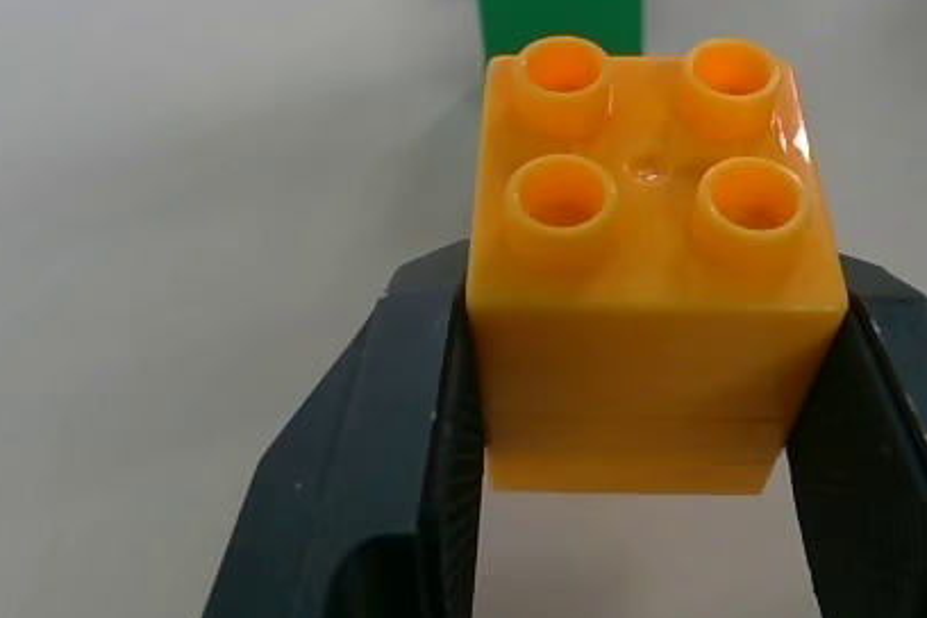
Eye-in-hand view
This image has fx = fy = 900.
Input: Can u tell how long the orange cube at 660,301 is
[A] 46 mm
[B] 93 mm
Output: [A] 46 mm
